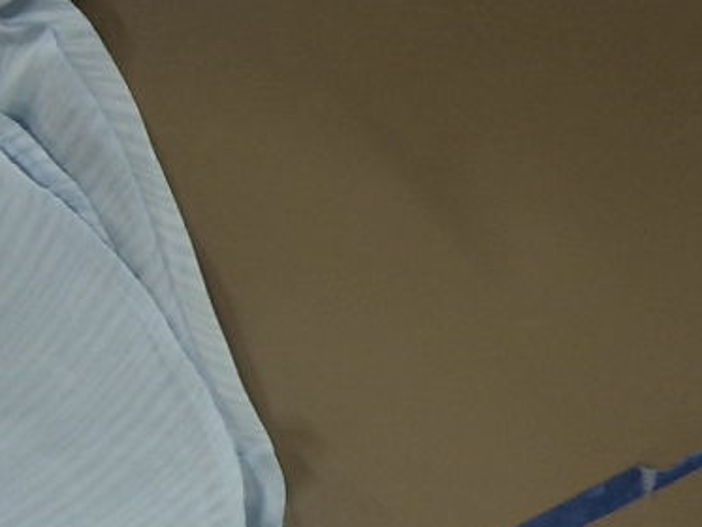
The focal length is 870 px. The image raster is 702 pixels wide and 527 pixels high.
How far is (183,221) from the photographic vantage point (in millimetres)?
273

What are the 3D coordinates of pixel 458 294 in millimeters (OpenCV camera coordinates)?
(31, 9, 252)

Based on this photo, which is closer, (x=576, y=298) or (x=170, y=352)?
(x=576, y=298)

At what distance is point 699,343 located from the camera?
0.770 feet

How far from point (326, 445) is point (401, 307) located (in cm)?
5.7

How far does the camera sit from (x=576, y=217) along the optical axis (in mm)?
233

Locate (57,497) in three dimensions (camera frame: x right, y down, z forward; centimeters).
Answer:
(-10.1, 8.1, 31.9)

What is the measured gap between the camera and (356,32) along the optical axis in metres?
0.23

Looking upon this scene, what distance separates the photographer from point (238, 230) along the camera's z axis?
0.27 metres

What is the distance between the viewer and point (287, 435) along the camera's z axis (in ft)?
0.95

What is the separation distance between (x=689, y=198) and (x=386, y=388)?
0.353ft

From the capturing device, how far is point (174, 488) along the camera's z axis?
0.30 meters

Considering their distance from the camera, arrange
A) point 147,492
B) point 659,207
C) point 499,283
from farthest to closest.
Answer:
point 147,492, point 499,283, point 659,207

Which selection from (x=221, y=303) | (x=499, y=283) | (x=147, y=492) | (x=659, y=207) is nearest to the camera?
(x=659, y=207)

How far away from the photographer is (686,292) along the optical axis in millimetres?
231

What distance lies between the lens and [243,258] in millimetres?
271

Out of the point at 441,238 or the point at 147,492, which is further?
the point at 147,492

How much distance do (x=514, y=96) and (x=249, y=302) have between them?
0.347 feet

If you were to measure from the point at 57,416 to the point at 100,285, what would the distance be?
5.4 cm

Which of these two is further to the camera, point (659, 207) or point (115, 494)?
point (115, 494)

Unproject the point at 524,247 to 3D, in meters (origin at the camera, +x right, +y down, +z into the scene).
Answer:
(0.048, -0.004, 0.241)

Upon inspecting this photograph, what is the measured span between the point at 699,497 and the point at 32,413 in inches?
8.56

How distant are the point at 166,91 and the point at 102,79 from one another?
0.02m
